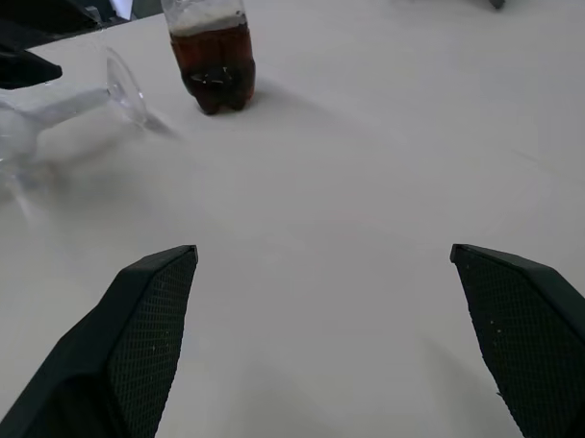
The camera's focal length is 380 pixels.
less depth (the point at <227, 8> vs the point at <180, 287>): The point at <180, 287>
shallower of the point at <487, 295> and the point at <197, 137>: The point at <487, 295>
the point at <178, 317> compared to the point at <307, 111>, nearer: The point at <178, 317>
camera-to-point at <214, 20> distance: 11.5 inches
